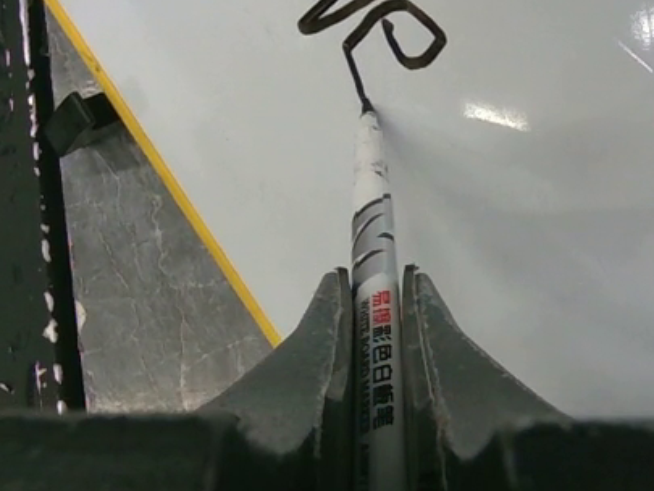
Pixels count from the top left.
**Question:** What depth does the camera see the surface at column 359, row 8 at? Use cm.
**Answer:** 18

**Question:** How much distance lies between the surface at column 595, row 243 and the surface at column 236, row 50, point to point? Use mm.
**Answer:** 120

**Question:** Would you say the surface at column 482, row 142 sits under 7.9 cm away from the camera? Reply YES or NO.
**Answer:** NO

